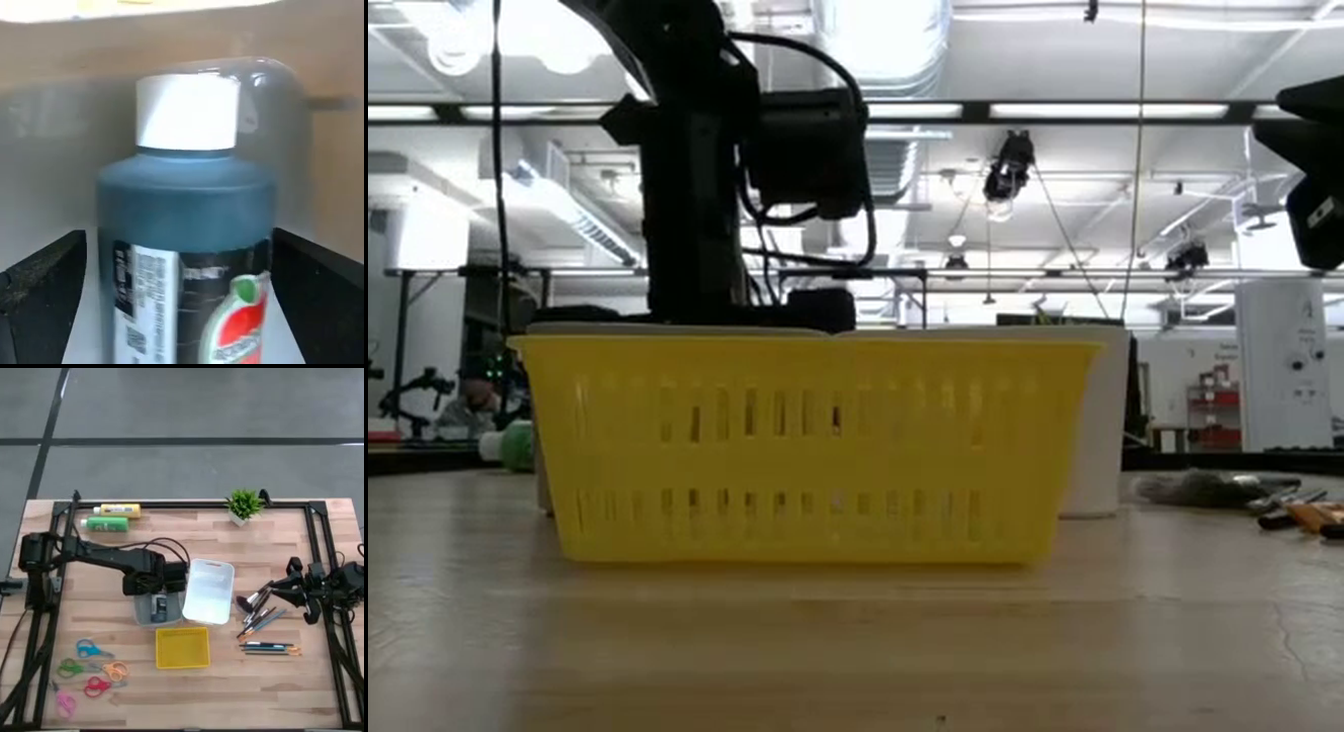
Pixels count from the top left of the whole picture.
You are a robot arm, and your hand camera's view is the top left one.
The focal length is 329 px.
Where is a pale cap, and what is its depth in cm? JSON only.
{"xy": [188, 111], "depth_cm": 8.0}
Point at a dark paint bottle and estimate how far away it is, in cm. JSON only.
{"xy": [185, 264], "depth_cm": 7.6}
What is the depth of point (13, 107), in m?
0.115
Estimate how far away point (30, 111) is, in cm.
11.5
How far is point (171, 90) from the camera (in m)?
0.080
